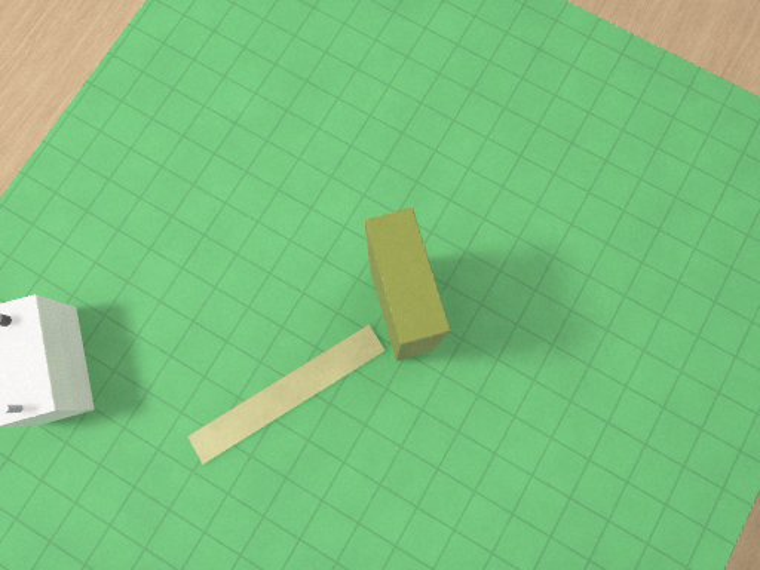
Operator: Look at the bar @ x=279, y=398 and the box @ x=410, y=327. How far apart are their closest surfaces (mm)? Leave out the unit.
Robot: 8
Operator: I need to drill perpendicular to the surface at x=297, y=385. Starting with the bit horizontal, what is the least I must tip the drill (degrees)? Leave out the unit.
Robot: 90
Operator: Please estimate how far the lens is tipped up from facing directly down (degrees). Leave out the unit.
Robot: 11
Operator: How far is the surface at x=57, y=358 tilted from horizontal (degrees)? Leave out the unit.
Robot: 90
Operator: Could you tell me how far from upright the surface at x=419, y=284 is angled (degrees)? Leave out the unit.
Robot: 90
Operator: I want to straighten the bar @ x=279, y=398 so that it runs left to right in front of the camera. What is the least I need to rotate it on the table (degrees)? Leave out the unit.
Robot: 32
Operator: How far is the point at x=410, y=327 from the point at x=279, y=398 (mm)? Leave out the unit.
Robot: 211
